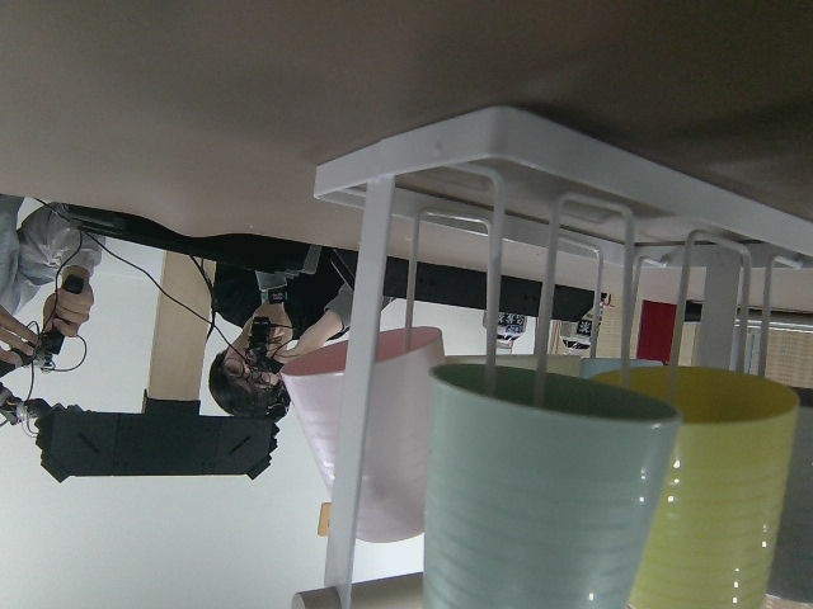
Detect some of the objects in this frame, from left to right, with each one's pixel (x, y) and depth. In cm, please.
1. pink cup: [394, 472], 24.7 cm
2. white metal cup rack: [522, 164], 16.7 cm
3. light green cup: [529, 505], 15.1 cm
4. yellow cup: [710, 544], 20.0 cm

